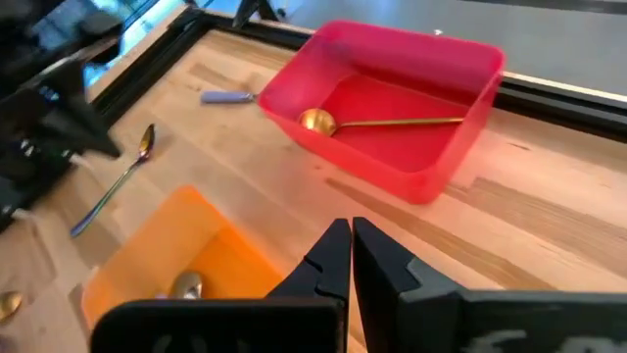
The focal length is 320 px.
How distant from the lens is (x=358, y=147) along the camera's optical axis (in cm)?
31.6

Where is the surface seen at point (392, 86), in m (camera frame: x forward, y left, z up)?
(0.337, -0.077, 0.095)

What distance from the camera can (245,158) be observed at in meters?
0.367

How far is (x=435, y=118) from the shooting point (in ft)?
0.967

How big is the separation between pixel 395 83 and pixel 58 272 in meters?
0.453

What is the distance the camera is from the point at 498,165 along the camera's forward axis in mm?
258

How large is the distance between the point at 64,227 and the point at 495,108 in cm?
53.5

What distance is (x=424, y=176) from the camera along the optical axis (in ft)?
0.694

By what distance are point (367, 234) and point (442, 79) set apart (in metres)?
0.247

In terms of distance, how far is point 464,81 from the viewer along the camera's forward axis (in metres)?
0.273

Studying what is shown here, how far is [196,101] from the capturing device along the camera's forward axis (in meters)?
0.464

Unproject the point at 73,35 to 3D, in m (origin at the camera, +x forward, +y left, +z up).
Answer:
(0.261, 0.203, 0.116)

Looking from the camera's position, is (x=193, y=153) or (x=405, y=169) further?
(x=193, y=153)

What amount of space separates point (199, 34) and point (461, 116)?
18.88 inches

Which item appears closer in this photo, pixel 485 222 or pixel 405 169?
pixel 485 222

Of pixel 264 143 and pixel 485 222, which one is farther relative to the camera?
pixel 264 143

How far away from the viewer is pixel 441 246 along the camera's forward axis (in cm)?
24.1

